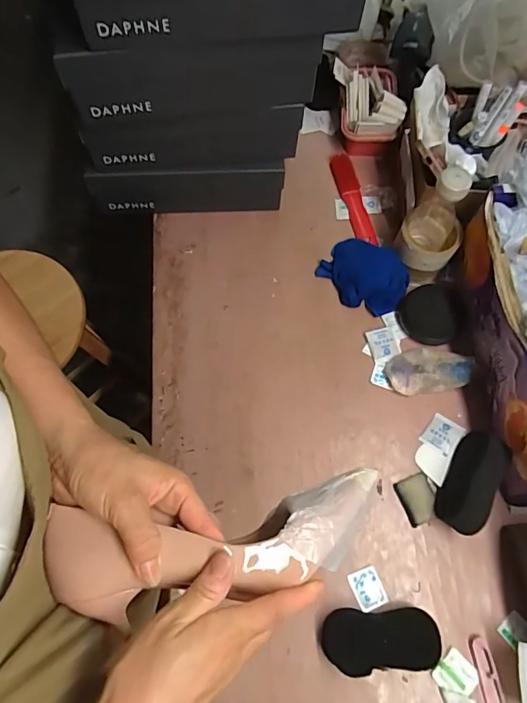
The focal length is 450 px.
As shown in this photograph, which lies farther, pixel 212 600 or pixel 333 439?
pixel 333 439

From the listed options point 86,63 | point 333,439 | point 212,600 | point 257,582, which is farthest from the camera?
point 333,439

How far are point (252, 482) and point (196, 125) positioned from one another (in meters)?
0.477

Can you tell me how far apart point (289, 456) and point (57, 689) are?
38.7 cm

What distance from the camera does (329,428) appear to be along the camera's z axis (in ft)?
2.089

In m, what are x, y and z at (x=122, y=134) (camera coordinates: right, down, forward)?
(-0.183, -0.282, 0.586)

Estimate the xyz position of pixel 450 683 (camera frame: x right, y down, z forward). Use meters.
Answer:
(0.215, 0.381, 0.518)

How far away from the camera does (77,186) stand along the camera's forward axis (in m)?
1.706

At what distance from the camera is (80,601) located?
0.289 meters

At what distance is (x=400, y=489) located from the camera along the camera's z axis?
599 mm

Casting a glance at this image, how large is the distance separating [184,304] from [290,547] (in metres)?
0.448

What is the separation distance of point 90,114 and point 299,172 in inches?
14.20

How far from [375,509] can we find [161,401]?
1.066 ft

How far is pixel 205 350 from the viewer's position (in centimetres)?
67.0

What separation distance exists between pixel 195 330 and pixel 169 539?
40.8 cm

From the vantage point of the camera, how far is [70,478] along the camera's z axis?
30.8 cm

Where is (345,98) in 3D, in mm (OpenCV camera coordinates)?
(145, -447, 798)

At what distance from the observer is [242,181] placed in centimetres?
69.2

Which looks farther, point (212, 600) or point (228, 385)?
point (228, 385)

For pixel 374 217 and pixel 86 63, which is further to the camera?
pixel 374 217

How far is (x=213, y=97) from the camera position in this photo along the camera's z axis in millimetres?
558

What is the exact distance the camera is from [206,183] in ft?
2.272

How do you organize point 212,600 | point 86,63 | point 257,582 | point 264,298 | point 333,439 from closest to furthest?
point 212,600, point 257,582, point 86,63, point 333,439, point 264,298
